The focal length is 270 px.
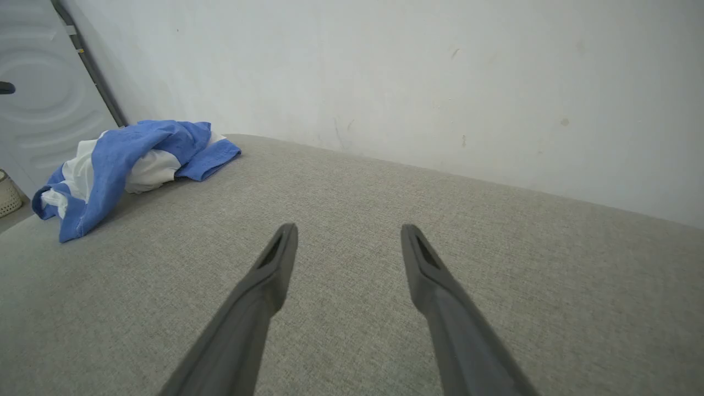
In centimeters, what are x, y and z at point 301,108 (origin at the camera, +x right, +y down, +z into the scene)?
(-10.9, -19.4, 60.8)

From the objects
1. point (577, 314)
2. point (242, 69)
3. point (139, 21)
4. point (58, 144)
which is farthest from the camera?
point (58, 144)

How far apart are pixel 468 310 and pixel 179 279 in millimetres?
222

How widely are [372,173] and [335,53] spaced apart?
0.880 feet

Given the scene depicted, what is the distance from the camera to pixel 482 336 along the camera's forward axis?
64mm

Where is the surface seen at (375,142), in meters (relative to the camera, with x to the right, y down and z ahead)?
(0.049, -0.104, 0.537)

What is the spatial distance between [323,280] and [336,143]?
0.441 m

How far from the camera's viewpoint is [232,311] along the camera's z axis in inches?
2.73

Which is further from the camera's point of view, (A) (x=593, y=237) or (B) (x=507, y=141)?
(B) (x=507, y=141)

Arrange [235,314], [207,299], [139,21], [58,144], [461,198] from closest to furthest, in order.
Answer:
[235,314]
[207,299]
[461,198]
[139,21]
[58,144]

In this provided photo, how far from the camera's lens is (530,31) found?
1.025 feet

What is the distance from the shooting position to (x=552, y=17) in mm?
294

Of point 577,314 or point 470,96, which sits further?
point 470,96

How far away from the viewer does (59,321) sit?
200 millimetres

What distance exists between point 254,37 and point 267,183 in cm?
41.8

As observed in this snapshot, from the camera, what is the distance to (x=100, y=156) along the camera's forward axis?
1.024ft

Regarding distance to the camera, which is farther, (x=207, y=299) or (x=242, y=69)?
(x=242, y=69)

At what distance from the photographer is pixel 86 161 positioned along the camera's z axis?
322 millimetres

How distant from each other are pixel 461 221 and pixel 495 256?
0.046 meters

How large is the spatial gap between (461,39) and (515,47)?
6.8 centimetres

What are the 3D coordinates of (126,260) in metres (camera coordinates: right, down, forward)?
(-0.203, 0.059, 0.241)

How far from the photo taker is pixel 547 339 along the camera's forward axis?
14.9 cm

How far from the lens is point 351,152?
0.588 m
